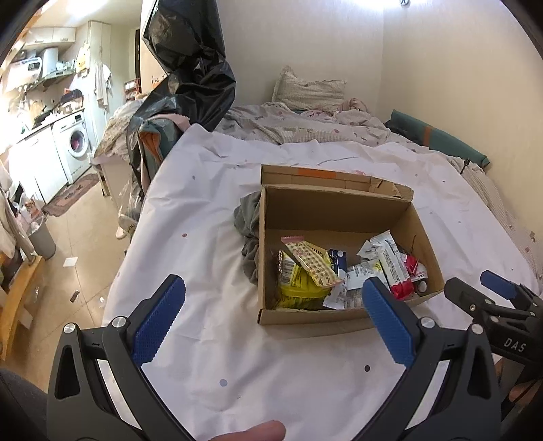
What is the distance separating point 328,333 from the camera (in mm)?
256

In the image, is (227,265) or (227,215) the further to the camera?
(227,215)

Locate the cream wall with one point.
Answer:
[305,37]

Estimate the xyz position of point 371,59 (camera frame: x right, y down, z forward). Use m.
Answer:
(0.856, -1.368, 1.272)

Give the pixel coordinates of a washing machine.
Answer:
(76, 144)

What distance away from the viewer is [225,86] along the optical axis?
71.9 cm

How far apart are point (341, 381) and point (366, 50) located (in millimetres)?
2056

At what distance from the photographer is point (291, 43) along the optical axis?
115.9 cm

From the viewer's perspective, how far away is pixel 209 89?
0.68m

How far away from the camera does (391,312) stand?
73mm

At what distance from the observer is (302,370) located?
21.4 centimetres

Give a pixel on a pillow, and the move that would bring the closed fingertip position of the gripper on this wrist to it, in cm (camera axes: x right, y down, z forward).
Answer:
[307, 93], offset (25.7, -95.6, 120.9)

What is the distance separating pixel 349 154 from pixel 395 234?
53.0 centimetres

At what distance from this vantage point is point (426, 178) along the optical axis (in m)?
0.64

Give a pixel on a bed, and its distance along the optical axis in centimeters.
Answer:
(305, 356), 23.1 centimeters

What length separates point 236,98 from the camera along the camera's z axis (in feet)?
4.46

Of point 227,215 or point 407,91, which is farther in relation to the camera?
point 407,91

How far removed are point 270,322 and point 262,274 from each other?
85mm

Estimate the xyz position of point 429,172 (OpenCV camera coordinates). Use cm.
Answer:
(62.5, -18.2, 65.0)

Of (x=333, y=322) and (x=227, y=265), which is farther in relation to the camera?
(x=227, y=265)

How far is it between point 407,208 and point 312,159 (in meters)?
0.48
